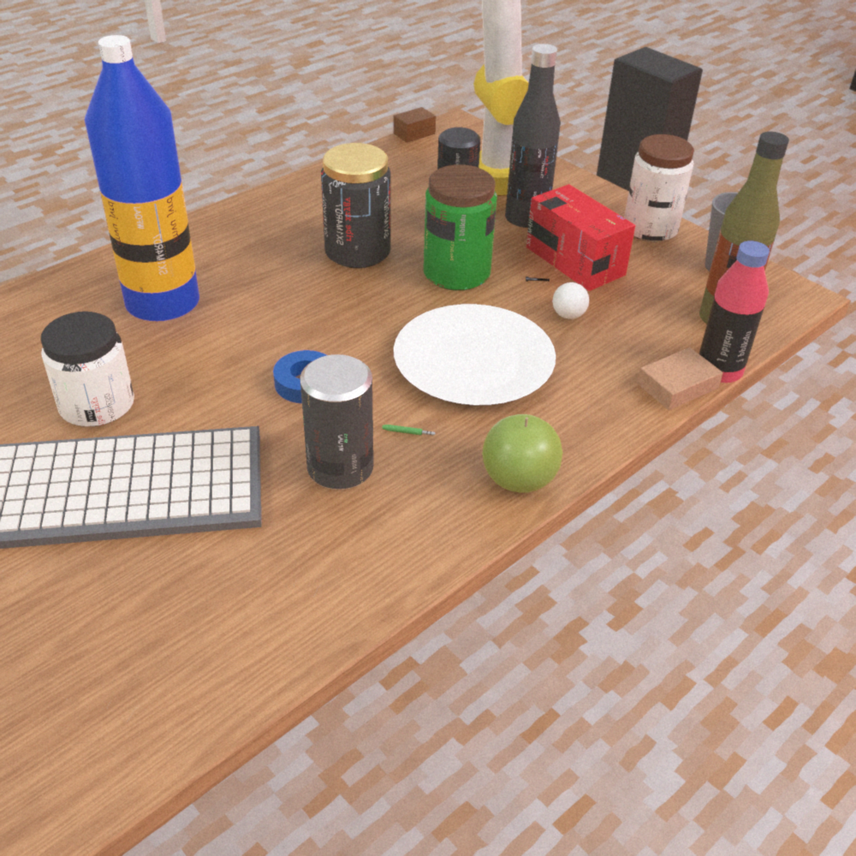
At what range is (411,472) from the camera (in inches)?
39.11

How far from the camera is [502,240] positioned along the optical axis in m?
1.317

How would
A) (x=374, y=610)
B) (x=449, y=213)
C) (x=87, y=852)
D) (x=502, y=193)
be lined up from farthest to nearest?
(x=502, y=193), (x=449, y=213), (x=374, y=610), (x=87, y=852)

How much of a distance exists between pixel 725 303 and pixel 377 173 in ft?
1.411

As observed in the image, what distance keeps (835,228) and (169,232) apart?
2376mm

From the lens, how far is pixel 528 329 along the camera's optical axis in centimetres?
114.9

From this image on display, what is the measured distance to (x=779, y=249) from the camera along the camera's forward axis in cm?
282.9

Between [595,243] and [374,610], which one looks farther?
[595,243]

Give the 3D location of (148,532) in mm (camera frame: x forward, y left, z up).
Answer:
(916, 257, -97)

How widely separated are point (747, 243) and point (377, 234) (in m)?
0.443

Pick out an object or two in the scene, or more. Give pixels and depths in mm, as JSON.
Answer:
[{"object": "plate", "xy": [474, 354], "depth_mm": 1128}]

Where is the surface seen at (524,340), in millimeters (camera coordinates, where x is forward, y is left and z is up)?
(1140, -110, 100)

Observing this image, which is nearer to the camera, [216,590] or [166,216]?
[216,590]

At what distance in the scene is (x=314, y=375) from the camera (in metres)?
0.910

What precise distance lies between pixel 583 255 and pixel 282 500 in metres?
0.503

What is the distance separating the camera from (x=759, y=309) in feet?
3.438

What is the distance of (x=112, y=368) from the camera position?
99.4 cm

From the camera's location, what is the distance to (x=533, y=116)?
1241mm
